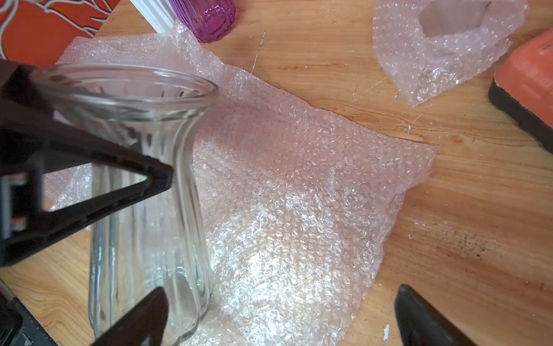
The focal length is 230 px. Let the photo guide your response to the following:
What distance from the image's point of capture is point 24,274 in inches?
15.06

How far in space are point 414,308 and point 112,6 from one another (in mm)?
969

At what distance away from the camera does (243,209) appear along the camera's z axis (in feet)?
0.97

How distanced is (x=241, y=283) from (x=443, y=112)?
288 millimetres

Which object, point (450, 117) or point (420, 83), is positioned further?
point (450, 117)

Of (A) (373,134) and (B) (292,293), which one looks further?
(A) (373,134)

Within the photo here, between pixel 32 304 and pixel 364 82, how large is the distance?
0.56 m

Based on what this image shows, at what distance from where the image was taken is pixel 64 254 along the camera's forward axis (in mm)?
370

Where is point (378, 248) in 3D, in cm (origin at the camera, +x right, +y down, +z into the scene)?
(10.1, 6.9, 23.0)

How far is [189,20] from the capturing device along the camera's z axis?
1.371 feet

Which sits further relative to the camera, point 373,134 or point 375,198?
point 373,134

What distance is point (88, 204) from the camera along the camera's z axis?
0.13 meters

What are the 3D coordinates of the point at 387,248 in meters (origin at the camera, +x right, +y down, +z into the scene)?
(0.109, 0.069, 0.227)

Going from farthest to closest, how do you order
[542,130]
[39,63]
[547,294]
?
[39,63], [542,130], [547,294]

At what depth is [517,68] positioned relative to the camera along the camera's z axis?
0.20 metres

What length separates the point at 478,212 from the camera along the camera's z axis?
0.698 ft

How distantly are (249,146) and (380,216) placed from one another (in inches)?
7.36

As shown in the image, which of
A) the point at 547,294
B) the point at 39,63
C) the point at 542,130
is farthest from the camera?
the point at 39,63

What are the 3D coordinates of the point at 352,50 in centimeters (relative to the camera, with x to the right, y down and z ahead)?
(11.1, -16.6, 33.1)

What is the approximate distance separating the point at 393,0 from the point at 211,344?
1.206 feet

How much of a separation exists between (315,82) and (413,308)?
299mm

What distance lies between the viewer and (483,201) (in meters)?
0.21

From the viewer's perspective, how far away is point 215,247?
288mm
